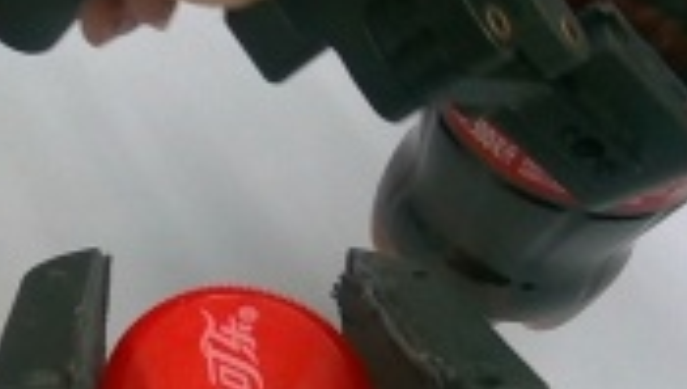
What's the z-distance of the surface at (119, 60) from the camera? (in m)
About 0.336 meters.

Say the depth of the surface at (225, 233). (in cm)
About 30.1 centimeters.

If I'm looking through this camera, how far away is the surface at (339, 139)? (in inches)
About 13.2 inches.

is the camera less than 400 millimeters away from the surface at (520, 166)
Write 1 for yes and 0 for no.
1

